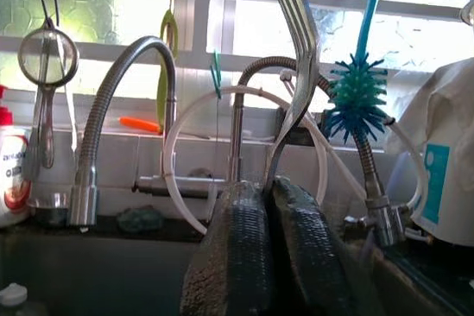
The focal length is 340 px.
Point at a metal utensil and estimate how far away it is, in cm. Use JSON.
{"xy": [47, 53], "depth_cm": 48.4}
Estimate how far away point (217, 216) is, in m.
0.077
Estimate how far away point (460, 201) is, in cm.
41.8
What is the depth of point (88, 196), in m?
0.300
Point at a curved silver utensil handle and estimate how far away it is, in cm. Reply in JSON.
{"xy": [46, 132], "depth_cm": 49.7}
